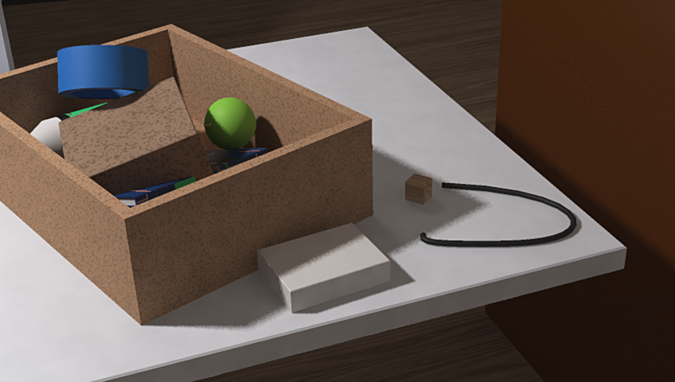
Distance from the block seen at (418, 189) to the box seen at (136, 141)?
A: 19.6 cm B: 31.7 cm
B
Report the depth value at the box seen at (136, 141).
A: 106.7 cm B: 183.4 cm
A
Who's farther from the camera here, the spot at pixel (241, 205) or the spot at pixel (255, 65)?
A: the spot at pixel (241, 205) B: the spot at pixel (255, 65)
B
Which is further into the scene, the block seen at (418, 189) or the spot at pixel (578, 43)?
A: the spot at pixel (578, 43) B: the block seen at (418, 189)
A
